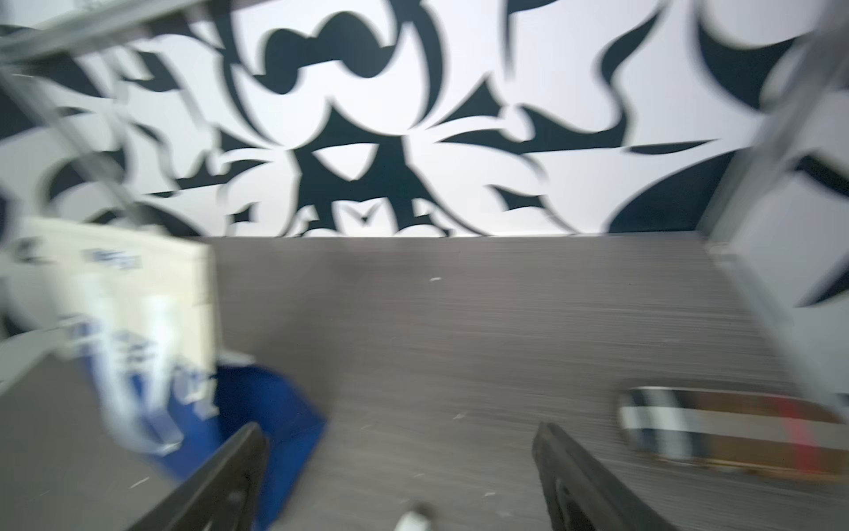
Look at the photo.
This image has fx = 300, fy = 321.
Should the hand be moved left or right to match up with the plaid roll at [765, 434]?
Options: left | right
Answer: right
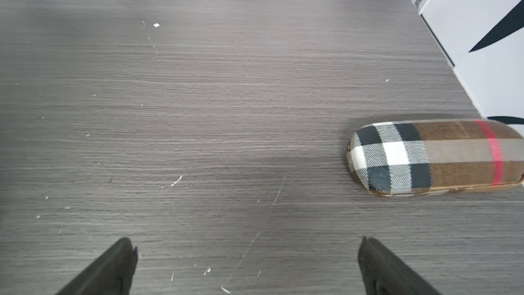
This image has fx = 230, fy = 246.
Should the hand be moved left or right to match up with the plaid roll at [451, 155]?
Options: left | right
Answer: right
